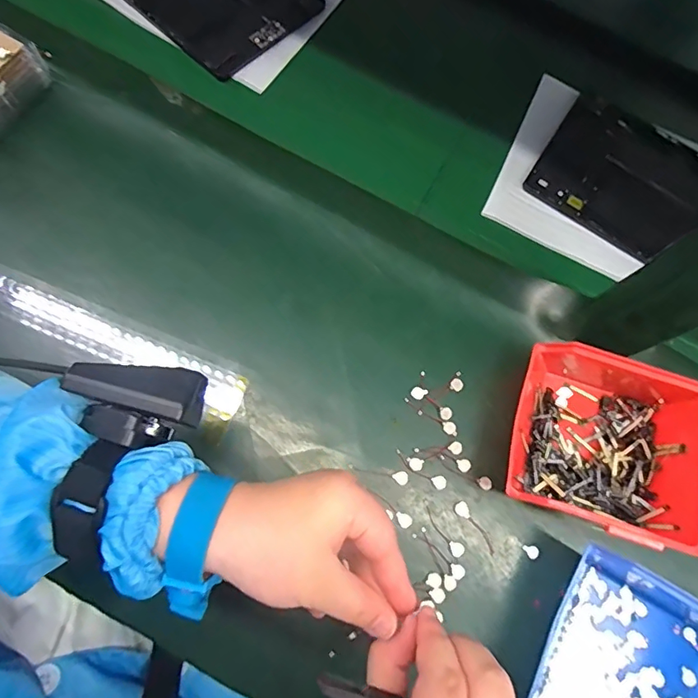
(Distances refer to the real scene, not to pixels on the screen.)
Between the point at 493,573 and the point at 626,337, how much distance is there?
204 millimetres

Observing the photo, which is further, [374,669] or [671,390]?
[671,390]

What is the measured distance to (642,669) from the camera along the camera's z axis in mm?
365

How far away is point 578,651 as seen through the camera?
0.362 m

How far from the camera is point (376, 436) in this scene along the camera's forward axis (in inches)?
15.42

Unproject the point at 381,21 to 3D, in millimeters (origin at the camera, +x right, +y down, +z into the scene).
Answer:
(37, -368, 529)

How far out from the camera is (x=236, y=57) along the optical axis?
0.471 metres

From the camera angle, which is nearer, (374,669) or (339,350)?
(374,669)

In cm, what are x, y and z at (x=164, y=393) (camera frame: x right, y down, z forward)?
(-9.8, 2.3, 25.6)

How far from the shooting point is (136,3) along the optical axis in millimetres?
473

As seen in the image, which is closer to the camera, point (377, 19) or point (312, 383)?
point (312, 383)

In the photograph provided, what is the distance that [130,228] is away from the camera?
468 mm

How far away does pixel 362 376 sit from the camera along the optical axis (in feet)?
1.352

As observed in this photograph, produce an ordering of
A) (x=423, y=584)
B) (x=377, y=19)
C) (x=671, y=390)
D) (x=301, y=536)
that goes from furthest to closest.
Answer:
1. (x=377, y=19)
2. (x=671, y=390)
3. (x=423, y=584)
4. (x=301, y=536)

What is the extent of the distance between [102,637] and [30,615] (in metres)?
0.059

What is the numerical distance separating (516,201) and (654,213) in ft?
0.465

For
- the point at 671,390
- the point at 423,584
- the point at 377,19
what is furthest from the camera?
the point at 377,19

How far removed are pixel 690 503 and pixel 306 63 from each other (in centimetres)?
51.7

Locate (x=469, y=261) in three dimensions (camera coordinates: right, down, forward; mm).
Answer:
(107, -79, 433)

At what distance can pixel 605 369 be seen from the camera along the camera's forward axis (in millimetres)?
415

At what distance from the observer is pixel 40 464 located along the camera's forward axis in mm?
237

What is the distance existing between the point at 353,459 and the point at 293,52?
0.410 m

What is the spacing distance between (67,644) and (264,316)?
0.295 meters
